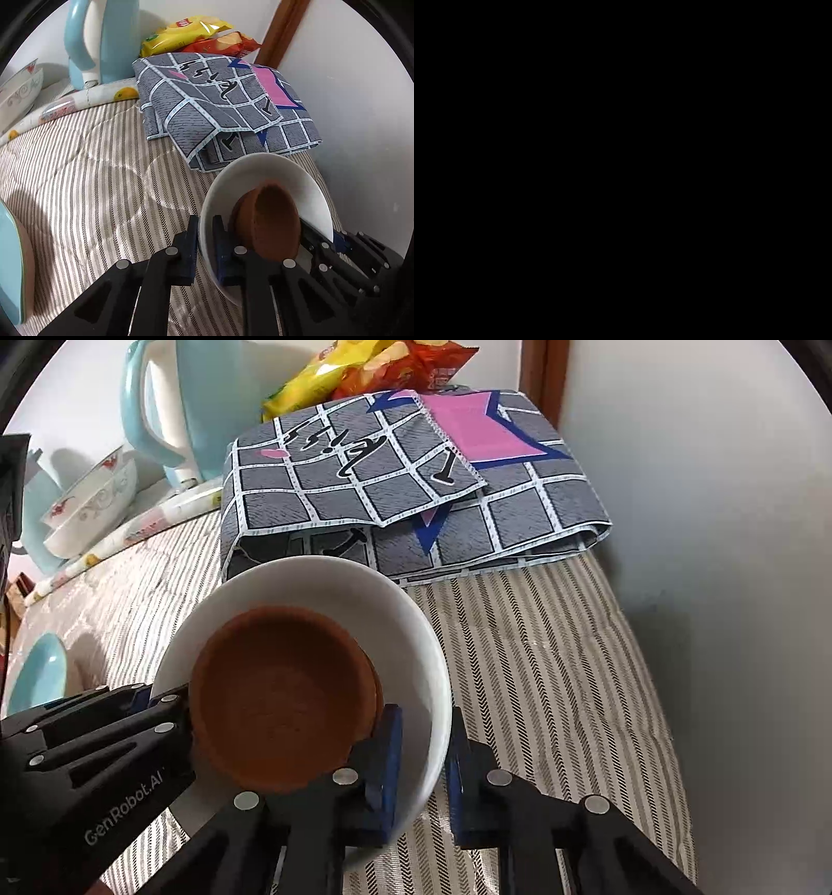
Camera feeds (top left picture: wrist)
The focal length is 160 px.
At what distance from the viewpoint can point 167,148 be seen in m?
0.178

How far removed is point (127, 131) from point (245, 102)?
0.530 feet

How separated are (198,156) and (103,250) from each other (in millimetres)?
132

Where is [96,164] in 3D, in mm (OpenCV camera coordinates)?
(-121, -17, 148)

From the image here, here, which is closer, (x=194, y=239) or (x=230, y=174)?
(x=194, y=239)

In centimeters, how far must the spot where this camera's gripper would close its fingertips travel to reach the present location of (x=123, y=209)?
7.6

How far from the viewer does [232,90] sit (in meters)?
0.194

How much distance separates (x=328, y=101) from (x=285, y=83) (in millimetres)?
154

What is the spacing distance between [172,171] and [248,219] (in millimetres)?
97

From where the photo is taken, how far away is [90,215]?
0.122 metres

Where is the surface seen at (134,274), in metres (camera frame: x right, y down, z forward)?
(-0.034, 0.047, 0.062)

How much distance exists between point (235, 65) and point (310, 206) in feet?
0.698

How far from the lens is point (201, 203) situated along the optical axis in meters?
0.156

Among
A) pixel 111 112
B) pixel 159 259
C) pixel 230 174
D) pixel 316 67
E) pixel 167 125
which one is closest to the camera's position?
pixel 159 259

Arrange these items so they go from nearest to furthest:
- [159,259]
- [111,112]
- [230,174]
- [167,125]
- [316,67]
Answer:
1. [159,259]
2. [230,174]
3. [167,125]
4. [111,112]
5. [316,67]

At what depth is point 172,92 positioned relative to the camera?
132mm

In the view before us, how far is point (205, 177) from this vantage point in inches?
6.72

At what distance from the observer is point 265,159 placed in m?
0.124

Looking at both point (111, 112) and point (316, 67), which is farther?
point (316, 67)

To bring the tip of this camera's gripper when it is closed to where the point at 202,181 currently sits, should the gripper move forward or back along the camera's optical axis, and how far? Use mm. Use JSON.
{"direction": "forward", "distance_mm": 37}

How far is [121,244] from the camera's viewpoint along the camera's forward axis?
119mm

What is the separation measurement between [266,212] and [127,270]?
110 mm

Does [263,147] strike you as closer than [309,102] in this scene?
Yes

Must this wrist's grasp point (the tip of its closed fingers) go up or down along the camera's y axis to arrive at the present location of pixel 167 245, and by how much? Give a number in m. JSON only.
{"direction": "down", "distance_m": 0.024}

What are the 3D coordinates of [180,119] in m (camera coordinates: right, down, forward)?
(-0.020, -0.051, 0.128)

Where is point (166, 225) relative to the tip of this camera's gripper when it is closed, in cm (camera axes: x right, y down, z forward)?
(-3.4, 0.7, 0.7)

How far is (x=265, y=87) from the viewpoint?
206mm
